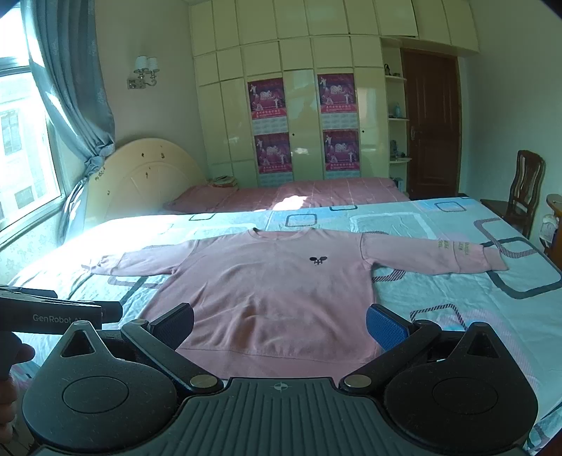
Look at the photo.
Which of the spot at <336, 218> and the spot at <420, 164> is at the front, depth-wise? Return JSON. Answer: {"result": "spot at <336, 218>"}
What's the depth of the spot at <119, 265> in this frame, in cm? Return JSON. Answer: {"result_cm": 73}
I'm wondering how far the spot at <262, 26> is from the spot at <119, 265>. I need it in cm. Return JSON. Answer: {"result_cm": 278}
